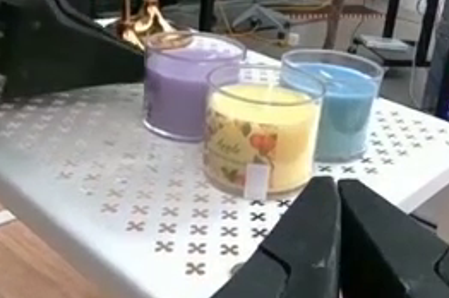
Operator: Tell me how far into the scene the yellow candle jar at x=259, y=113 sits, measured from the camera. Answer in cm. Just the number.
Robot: 21.7
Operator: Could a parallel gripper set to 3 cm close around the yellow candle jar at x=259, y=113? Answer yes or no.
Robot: no
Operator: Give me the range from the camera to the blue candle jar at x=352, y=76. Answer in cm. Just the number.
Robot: 27.5
